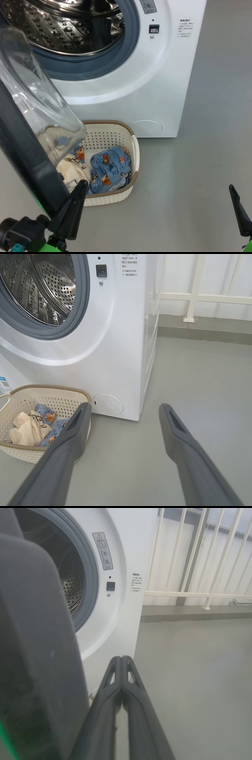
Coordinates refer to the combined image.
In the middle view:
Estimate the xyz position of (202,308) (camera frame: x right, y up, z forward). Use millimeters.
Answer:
(508, 476, 1178)

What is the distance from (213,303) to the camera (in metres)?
1.15

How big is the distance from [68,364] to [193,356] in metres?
0.69

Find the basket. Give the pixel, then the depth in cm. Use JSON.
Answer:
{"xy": [35, 387], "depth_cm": 55.9}

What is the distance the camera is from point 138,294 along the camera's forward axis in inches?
13.04

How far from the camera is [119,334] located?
0.39 m

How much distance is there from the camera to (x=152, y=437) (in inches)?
21.86

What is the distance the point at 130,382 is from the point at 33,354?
30.9 cm

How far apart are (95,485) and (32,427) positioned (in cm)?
23.7

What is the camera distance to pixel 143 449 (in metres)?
0.52

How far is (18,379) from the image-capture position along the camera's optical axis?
1.933 feet

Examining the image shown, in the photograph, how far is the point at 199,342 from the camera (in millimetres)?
1068

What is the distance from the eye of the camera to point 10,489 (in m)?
0.43

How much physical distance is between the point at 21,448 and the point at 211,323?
118.5 cm

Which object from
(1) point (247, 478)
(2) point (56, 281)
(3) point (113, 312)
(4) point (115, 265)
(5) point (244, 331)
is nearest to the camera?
(4) point (115, 265)

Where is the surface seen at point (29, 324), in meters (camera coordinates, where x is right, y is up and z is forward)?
(-0.273, 0.158, 0.480)

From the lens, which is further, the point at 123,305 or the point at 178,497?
the point at 178,497

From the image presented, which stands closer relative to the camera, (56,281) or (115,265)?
(115,265)
